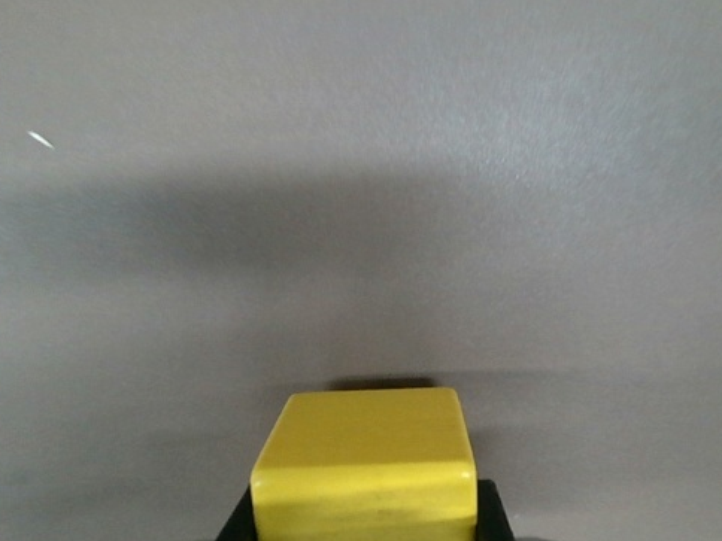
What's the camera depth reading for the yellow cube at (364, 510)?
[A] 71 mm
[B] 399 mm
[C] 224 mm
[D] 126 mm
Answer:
D
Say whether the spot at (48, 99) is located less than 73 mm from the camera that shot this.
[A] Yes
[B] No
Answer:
B
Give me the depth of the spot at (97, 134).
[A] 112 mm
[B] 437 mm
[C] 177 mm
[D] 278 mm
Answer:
C
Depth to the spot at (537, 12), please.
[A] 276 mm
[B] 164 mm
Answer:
B
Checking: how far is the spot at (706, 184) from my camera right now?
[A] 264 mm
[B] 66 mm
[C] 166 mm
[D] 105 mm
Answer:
C
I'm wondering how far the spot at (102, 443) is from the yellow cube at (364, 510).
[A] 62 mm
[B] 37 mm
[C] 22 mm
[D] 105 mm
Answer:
D
